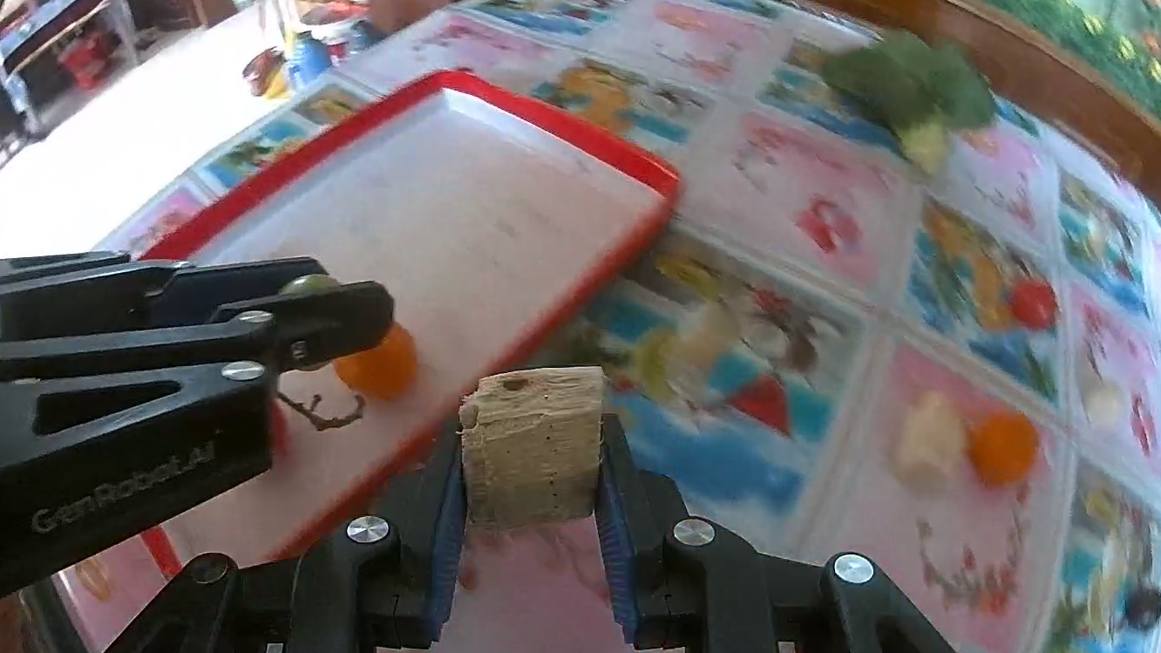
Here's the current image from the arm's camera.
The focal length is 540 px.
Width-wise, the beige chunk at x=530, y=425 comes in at 27 millimeters.
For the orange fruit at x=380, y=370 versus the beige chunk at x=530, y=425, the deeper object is the orange fruit.
